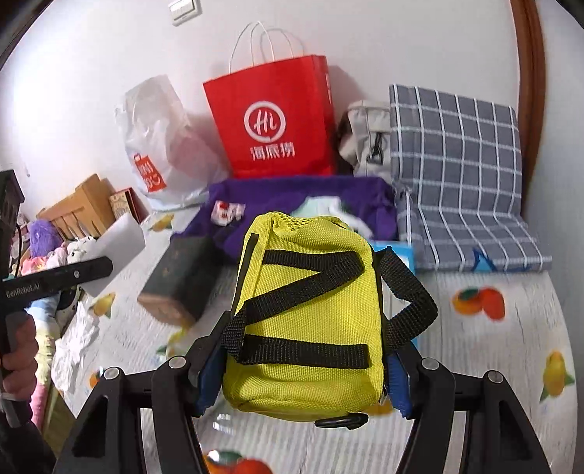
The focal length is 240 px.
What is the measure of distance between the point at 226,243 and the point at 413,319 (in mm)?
368

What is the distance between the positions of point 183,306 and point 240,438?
168 mm

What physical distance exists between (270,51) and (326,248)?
0.534 meters

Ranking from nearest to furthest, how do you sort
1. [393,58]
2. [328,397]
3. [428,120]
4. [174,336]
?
[328,397] → [174,336] → [428,120] → [393,58]

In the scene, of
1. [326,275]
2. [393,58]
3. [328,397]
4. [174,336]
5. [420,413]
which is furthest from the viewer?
[393,58]

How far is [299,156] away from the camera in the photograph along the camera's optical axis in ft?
1.520

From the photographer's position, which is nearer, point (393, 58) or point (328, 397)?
point (328, 397)

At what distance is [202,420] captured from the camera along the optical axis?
0.633 feet

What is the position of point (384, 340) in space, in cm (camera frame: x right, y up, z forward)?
(3.6, -4.0, 8.3)

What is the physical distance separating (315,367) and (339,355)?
0.010 meters

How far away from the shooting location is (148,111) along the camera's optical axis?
376mm

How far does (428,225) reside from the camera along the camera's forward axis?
32.1cm

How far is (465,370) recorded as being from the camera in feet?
0.577

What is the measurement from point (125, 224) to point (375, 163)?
1.334ft

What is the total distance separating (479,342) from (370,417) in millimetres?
152

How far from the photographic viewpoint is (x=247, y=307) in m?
0.097

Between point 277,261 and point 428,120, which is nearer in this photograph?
point 277,261

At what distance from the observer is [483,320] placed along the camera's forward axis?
210 millimetres

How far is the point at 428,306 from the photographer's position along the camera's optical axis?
8.1 centimetres

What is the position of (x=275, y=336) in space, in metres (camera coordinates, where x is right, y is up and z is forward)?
(-0.007, -0.039, 0.089)

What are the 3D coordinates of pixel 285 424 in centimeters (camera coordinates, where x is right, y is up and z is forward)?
(-0.9, -18.2, 18.2)

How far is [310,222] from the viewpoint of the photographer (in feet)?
0.389
